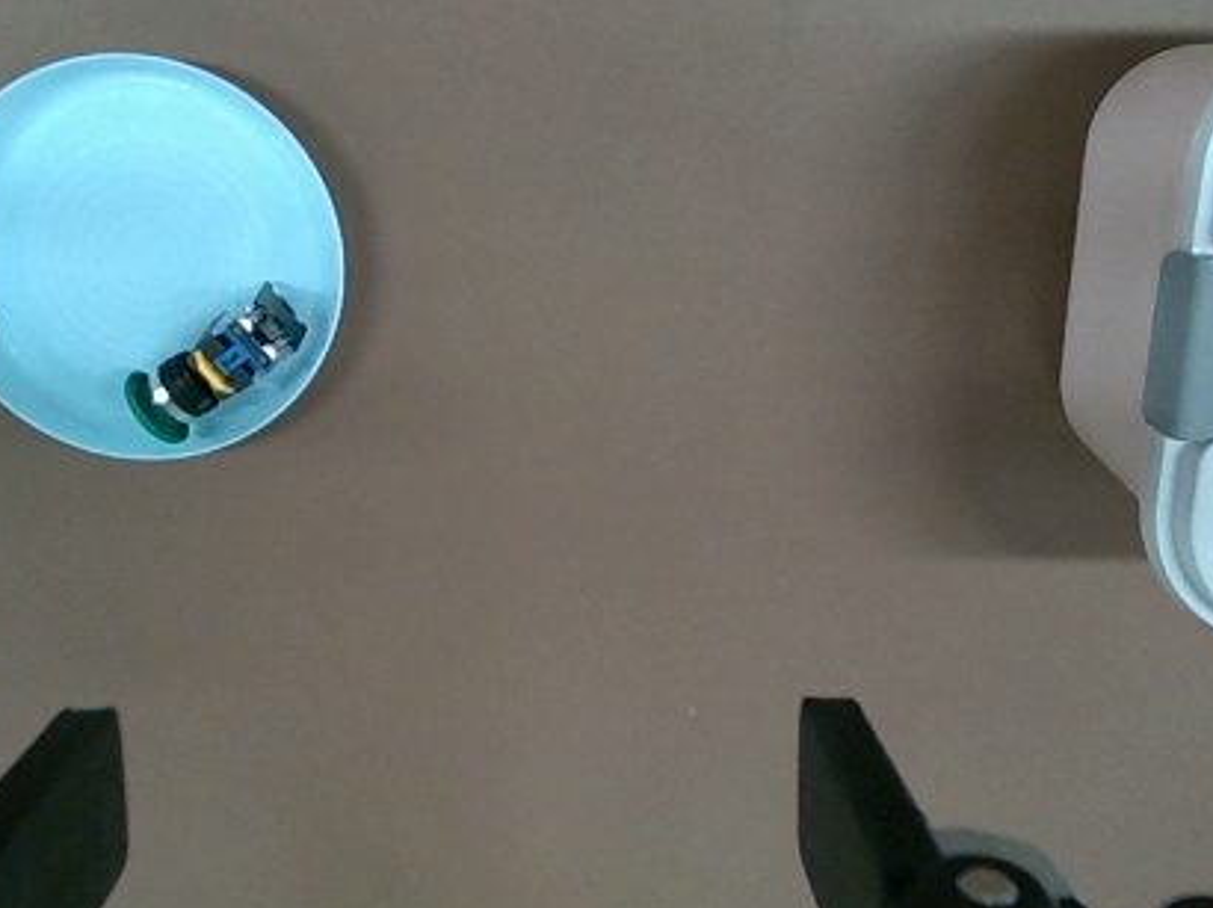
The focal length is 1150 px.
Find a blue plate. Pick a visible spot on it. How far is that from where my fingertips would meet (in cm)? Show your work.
Where the fingertips would meet: at (469, 727), depth ~ 16.4 cm
Blue plate: at (113, 205), depth ~ 51.9 cm
Forward = object depth - fingertip depth = 51.9 - 16.4 = 35.5 cm
Right of the fingertips ~ -18.4 cm
Down from the fingertips ~ -10.2 cm
Distance = sqrt(forward**2 + right**2 + down**2) = sqrt(35.5**2 + (-18.4)**2 + (-10.2)**2) = 41.3 cm
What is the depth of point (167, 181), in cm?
51.7
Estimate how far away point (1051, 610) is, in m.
0.58
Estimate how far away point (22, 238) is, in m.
0.52
